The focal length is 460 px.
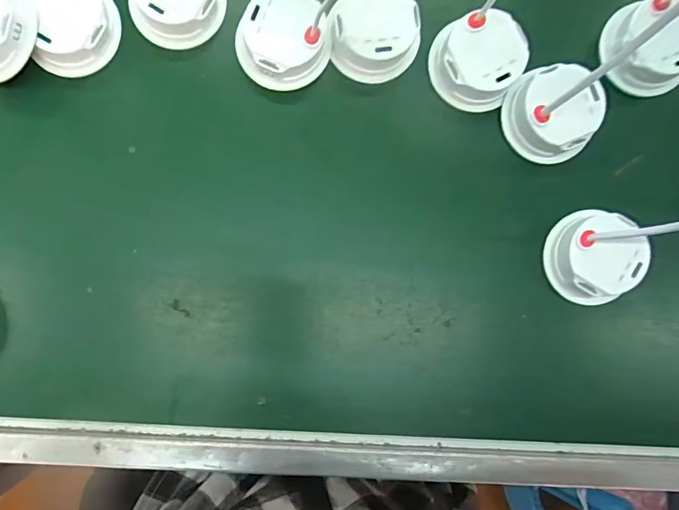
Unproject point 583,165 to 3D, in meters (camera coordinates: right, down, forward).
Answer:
(0.184, -0.065, 0.403)

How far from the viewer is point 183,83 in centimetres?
36.6

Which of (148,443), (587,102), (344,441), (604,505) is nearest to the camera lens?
(148,443)

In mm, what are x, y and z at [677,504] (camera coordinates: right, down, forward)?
(450, 345, 662)

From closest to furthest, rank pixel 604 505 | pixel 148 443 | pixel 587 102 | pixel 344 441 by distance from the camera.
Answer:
1. pixel 148 443
2. pixel 344 441
3. pixel 587 102
4. pixel 604 505

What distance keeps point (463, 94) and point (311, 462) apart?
298 millimetres

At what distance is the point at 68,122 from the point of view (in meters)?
0.371

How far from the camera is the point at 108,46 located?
0.345m

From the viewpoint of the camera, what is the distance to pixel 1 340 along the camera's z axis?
31.6cm

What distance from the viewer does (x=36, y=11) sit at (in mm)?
318

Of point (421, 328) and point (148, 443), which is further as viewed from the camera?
point (421, 328)

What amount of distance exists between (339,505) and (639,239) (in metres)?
0.304

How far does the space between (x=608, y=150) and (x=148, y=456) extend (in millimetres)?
421

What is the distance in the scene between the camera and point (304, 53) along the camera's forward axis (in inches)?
13.90

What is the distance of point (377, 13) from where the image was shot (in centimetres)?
36.5

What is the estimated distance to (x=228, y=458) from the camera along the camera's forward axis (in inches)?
12.48

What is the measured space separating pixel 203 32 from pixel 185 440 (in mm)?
309

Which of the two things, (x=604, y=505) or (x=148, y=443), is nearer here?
(x=148, y=443)

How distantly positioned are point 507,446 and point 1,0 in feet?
1.630

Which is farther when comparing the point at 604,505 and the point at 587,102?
the point at 604,505

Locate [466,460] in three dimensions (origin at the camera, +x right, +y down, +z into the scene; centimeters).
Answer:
(9.3, 15.7, 34.7)

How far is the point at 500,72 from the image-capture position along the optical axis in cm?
37.7

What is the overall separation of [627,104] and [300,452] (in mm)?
370
